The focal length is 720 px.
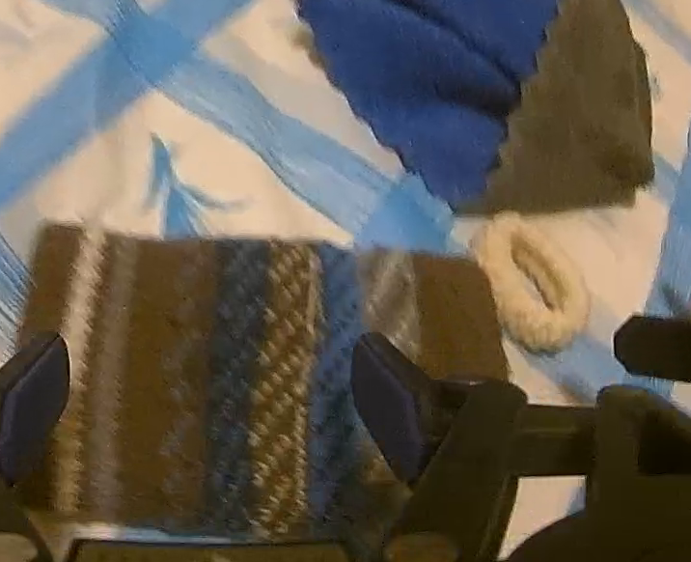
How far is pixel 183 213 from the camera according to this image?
9.21 inches

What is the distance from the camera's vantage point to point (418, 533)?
0.232 ft

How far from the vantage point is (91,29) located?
25.0 centimetres

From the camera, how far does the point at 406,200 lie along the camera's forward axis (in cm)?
26.5

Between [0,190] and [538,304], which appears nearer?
[0,190]

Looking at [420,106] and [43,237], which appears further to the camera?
[420,106]

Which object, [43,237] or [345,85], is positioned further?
[345,85]

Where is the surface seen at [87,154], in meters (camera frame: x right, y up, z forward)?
(-0.087, 0.042, 0.230)

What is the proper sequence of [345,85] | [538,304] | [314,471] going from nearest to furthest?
[314,471] → [538,304] → [345,85]

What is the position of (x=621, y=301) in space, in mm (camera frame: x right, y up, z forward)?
(113, -11, 280)

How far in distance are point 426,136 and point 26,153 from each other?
0.15m

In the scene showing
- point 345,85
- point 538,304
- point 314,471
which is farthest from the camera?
point 345,85

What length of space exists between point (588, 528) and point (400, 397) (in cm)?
4.9

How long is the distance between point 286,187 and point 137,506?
4.79 inches

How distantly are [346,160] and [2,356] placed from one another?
5.49 inches

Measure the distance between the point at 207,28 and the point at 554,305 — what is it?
6.71 inches

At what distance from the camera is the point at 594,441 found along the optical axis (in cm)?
9.0

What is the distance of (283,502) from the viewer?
189 millimetres

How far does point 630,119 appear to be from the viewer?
28.8cm

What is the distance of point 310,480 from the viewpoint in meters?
0.19

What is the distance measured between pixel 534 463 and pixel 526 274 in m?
0.17

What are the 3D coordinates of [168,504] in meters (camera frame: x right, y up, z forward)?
(-0.045, -0.061, 0.182)

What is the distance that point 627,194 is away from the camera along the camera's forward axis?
1.003 ft
